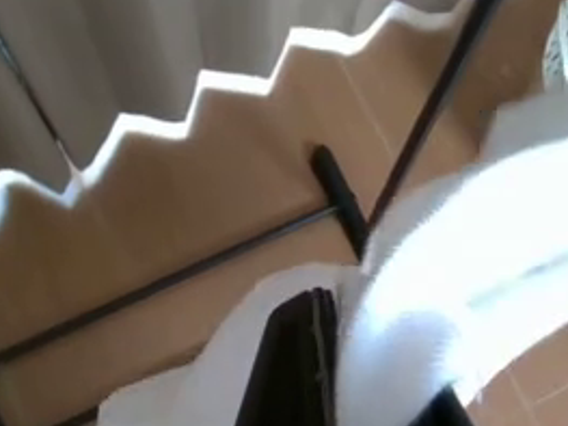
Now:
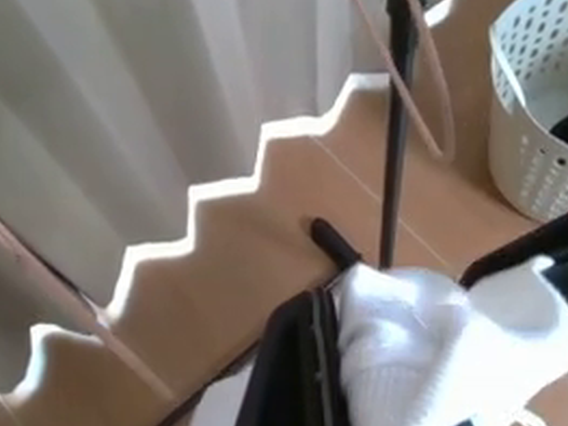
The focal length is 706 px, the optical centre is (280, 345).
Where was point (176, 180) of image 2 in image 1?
[192, 60]
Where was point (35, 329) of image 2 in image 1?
[2, 174]
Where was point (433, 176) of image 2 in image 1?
[447, 138]
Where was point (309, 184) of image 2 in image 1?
[322, 106]
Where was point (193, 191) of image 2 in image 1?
[203, 76]
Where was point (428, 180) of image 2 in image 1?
[442, 141]
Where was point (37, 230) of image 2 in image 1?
[35, 64]
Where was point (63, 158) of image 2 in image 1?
out of view
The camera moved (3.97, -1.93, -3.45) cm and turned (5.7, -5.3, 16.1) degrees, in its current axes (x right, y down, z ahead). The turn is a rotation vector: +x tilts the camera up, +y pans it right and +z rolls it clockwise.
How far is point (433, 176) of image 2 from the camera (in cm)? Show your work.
Match in image 1: (447, 138)
Lens distortion: small
Without the rotation = (447, 138) rotated by (-5.7, 5.3, -16.1) degrees = (457, 161)
Disparity in x = 457 - 433 = 24 px
Pixels from centre = 457 - 280 = 177 px
Depth = (focal length * move right - pixels from centre * move ahead) / disparity = (706 * 3.97 - 177 * (-3.45)) / 24 = (2802.82 - (-610.65)) / 24 = 3413.47 / 24 = 142.2 cm
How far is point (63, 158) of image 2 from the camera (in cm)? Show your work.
Match in image 1: out of view, so can't triangulate
Depth ≈ 107.3 cm
